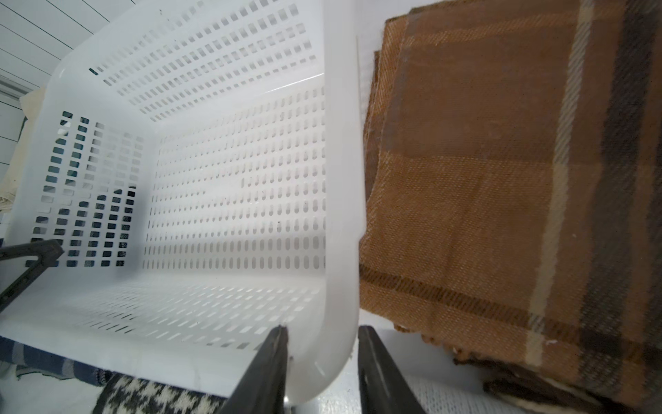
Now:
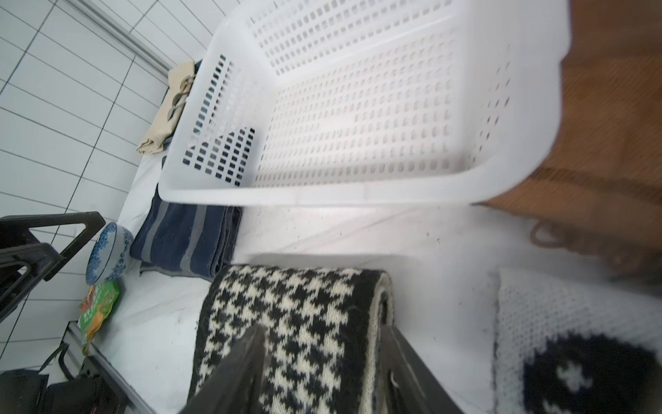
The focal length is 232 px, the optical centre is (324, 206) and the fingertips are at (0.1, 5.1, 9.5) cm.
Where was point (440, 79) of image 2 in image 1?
[316, 146]
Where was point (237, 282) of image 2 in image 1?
[122, 405]
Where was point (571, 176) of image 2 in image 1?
[411, 286]
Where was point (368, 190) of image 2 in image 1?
[198, 374]
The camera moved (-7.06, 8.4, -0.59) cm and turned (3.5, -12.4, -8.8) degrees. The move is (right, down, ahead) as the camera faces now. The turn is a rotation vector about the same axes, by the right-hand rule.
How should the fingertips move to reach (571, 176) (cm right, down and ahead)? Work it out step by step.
Same point in image 1: (411, 286)
Lens distortion: small
Without the rotation = (411, 286) rotated by (-3.5, 12.4, 8.8) degrees = (460, 331)
Parallax in y = 331 - 176 = 155 px
Pixels from centre = 331 - 206 = 125 px
Depth = (focal length * move down - pixels from centre * move ahead) / parallax = (232 * 8.4 - 125 * (-0.59)) / 155 = (1948.8 - (-73.75)) / 155 = 2022.55 / 155 = 13.0 cm
Right of the camera = (x - centre x) * depth / focal length = (571 - 324) * 13.0 / 232 = 13.8 cm
Down from the camera = (y - centre y) * depth / focal length = (176 - 206) * 13.0 / 232 = -1.7 cm
From the fingertips = (right, down, depth) - fingertips = (13.8, -1.7, 13.0) - (0.1, 5.1, 9.5) = (13.7, -6.8, 3.5) cm
Between the fingers? no
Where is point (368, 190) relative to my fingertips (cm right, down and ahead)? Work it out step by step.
Same point in image 1: (198, 374)
Lens distortion: small
Without the rotation = (198, 374) rotated by (-3.5, 12.4, 8.8) degrees = (230, 362)
Parallax in y = 362 - 190 = 172 px
Pixels from centre = 362 - 206 = 156 px
Depth = (focal length * move down - pixels from centre * move ahead) / parallax = (232 * 8.4 - 156 * (-0.59)) / 172 = (1948.8 - (-92.04)) / 172 = 2040.84 / 172 = 11.9 cm
Right of the camera = (x - centre x) * depth / focal length = (368 - 324) * 11.9 / 232 = 2.3 cm
Down from the camera = (y - centre y) * depth / focal length = (190 - 206) * 11.9 / 232 = -0.8 cm
From the fingertips = (right, down, depth) - fingertips = (2.3, -0.8, 11.9) - (0.1, 5.1, 9.5) = (2.2, -5.9, 2.4) cm
Between the fingers? no
